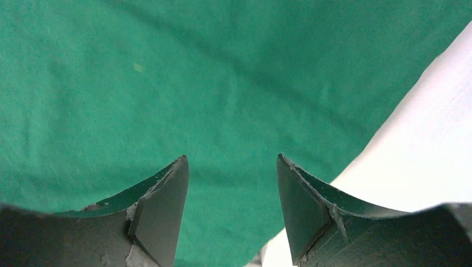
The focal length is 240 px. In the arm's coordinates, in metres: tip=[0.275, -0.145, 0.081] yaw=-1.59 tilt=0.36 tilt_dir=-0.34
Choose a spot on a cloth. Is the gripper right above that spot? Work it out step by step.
Cloth: pixel (226, 82)
Spot straight below the gripper: (223, 109)
Error right in the image ≈ 0.004 m
Error up in the image ≈ 0.025 m
Image right, in the arm's axes = (cos(yaw), sin(yaw)) = (cos(-1.59), sin(-1.59)) = (-0.019, -1.000)
Image up, in the arm's axes = (-sin(yaw), cos(yaw)) = (1.000, -0.019)
Move = error right × image right + error up × image up = 0.004 × (-0.019, -1.000) + 0.025 × (1.000, -0.019) = (0.025, -0.004) m
New position = tip + move = (0.275, -0.145) + (0.025, -0.004) = (0.300, -0.149) m
Distance to move = √(0.025² + (-0.004)²) = 0.025 m
Lined up (within 0.02 m)? 0.025 ≥ 0.02, so no
